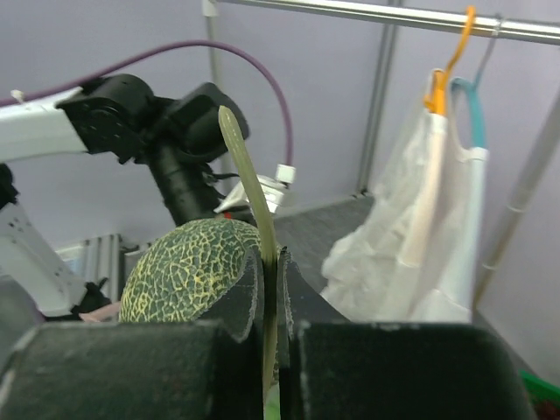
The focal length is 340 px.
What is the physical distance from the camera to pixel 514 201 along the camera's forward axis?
0.405 m

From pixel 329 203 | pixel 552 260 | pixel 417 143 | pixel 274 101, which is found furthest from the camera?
pixel 329 203

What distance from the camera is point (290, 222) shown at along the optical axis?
0.938 meters

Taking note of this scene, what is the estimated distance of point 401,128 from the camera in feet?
2.830

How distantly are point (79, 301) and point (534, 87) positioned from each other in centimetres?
80.5

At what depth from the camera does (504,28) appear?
32.8 cm

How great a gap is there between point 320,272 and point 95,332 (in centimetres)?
78.7

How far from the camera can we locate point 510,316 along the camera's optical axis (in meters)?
0.661

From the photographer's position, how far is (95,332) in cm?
3.4

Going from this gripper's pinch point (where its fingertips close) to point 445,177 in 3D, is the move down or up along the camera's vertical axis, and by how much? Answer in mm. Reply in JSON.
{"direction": "up", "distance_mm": 54}

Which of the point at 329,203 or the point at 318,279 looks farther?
the point at 329,203

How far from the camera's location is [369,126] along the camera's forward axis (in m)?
0.951

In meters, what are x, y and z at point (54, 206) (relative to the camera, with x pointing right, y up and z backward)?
(-0.529, 0.011, -0.801)

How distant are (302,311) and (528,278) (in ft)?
2.286

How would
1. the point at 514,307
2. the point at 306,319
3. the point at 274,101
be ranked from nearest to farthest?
the point at 306,319
the point at 514,307
the point at 274,101

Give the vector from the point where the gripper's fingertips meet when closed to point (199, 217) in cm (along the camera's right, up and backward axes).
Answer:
(-8.0, 1.4, -20.3)

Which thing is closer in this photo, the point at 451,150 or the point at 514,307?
the point at 451,150

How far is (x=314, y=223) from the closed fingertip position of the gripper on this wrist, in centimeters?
79.1

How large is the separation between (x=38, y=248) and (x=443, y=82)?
1.972 feet

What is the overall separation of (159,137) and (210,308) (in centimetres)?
31.1

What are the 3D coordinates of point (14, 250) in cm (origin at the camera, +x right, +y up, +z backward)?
(-36.8, -5.6, -47.2)

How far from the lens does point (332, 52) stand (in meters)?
0.794

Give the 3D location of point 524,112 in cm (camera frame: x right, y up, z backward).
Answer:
(39.6, 15.8, -54.5)

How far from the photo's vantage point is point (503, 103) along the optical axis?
1.886 ft

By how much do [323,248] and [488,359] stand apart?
33.03 inches

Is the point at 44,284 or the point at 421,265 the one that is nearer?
the point at 421,265

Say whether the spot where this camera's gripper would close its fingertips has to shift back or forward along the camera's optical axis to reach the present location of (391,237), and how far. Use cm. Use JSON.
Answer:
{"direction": "forward", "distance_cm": 21.5}
